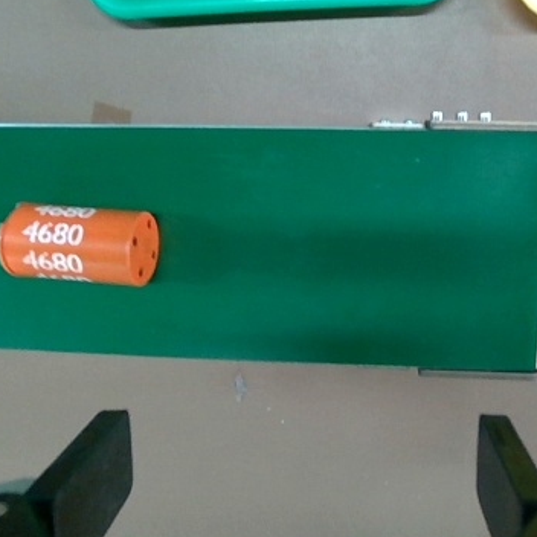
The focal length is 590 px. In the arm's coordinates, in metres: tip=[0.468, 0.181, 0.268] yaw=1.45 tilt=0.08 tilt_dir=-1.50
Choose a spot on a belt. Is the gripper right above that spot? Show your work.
Belt: pixel (316, 241)
Where the gripper would land: (354, 267)
Error right in the picture ≈ -0.023 m
Error up in the picture ≈ 0.016 m
Picture right, in the arm's axes = (cos(yaw), sin(yaw)) = (cos(1.45), sin(1.45)) = (0.121, 0.993)
Picture up, in the arm's axes = (-sin(yaw), cos(yaw)) = (-0.993, 0.121)
Move = error right * picture right + error up * picture up = -0.023 * (0.121, 0.993) + 0.016 * (-0.993, 0.121) = (-0.019, -0.021) m
Target = tip + move = (0.468, 0.181) + (-0.019, -0.021) = (0.449, 0.160) m
Length of the move = sqrt((-0.019)^2 + (-0.021)^2) = 0.028 m
Lined up (within 0.02 m)? 0.028 >= 0.02, so no
